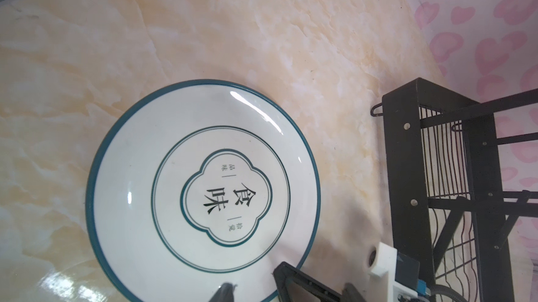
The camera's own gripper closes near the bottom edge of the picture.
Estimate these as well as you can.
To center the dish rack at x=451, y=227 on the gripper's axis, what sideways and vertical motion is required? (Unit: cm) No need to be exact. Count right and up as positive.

(19, -7)

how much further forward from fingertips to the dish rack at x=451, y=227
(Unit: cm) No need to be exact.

12

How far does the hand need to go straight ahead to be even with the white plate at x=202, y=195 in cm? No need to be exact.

10

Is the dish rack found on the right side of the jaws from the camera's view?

Yes.

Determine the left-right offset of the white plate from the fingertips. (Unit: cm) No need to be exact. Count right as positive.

-7

